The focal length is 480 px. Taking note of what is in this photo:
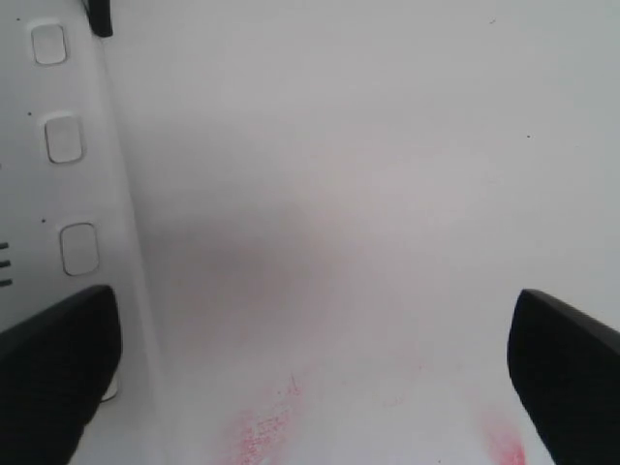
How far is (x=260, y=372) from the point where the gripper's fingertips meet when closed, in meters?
0.079

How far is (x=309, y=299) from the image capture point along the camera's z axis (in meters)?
0.201

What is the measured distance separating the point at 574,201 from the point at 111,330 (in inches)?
8.47

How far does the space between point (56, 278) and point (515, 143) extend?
0.210m

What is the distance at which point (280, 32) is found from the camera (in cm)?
23.6

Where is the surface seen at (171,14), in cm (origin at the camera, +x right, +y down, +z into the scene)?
(-6.5, -9.4, 22.9)

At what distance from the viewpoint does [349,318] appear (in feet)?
0.661

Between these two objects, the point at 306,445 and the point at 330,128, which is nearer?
the point at 306,445

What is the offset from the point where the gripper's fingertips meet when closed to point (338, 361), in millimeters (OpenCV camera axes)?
(11, 28, 75)

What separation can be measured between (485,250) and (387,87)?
0.300 ft

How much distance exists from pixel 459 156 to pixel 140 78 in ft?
0.503

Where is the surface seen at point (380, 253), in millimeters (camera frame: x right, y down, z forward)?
(32, 18, 212)

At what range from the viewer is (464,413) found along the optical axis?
197 millimetres

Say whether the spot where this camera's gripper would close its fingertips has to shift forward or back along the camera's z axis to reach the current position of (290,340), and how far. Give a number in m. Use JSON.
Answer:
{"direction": "forward", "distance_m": 0.075}

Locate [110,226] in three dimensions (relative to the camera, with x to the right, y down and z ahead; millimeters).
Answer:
(-70, 5, 169)

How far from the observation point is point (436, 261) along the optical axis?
21.5 centimetres

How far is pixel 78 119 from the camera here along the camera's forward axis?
0.179 m

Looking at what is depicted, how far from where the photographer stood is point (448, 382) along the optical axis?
0.200m

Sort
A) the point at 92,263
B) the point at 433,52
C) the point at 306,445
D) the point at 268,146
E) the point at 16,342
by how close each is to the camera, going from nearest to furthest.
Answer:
the point at 16,342 < the point at 92,263 < the point at 306,445 < the point at 268,146 < the point at 433,52

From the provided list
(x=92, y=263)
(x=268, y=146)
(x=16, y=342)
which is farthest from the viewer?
(x=268, y=146)

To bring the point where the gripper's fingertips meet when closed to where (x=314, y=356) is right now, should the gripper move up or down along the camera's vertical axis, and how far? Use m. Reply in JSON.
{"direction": "down", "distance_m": 0.025}

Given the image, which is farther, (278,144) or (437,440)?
(278,144)

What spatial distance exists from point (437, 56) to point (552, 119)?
6.7 cm

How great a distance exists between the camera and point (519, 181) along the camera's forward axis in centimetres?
23.3

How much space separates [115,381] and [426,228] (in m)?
0.141

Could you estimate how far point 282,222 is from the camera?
20.9cm

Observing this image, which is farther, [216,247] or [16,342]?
[216,247]
